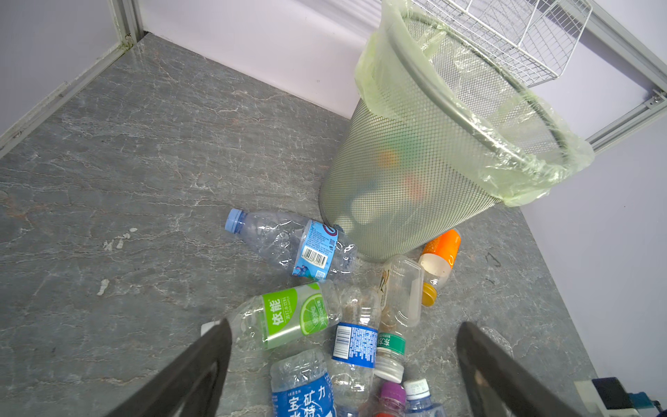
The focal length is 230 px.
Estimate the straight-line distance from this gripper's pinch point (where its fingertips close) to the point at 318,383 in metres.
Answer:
0.205

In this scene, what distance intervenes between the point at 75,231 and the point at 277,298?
0.256 m

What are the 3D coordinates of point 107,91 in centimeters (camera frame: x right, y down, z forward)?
(-38.6, -17.8, 39.1)

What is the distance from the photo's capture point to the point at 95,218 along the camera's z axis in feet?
0.977

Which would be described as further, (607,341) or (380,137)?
(607,341)

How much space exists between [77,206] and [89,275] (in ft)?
0.299

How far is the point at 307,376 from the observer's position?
0.251 m

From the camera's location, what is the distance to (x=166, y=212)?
1.096 feet

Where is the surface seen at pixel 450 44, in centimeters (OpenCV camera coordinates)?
(17.2, -22.9, 35.8)

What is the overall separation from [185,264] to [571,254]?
0.926 metres

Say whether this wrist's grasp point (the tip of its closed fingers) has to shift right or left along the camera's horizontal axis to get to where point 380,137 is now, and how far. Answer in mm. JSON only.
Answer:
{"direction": "right", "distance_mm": 50}

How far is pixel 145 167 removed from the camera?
1.163ft

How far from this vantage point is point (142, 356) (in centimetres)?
25.3

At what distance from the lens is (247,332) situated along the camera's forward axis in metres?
0.257

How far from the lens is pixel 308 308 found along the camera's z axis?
29.0 cm

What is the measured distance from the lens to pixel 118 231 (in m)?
0.301

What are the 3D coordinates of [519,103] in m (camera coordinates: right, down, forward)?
(0.269, -0.140, 0.347)

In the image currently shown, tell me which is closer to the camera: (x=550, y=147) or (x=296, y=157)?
(x=550, y=147)

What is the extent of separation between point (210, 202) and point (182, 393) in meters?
0.341

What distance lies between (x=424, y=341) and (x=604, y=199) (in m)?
0.669

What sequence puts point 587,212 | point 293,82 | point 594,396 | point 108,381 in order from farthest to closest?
point 587,212, point 293,82, point 594,396, point 108,381

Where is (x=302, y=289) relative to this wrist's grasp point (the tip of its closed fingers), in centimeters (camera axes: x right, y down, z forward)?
(-4.4, 5.1, 20.8)

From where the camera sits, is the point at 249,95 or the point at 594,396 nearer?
the point at 594,396

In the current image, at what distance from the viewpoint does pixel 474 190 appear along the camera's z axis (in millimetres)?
246

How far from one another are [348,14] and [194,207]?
1.514 ft

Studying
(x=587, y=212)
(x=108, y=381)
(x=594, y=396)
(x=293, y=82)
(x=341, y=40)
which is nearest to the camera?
(x=108, y=381)

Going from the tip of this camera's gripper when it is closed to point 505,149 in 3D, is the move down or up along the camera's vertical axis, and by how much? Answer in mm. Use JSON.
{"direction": "up", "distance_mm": 94}
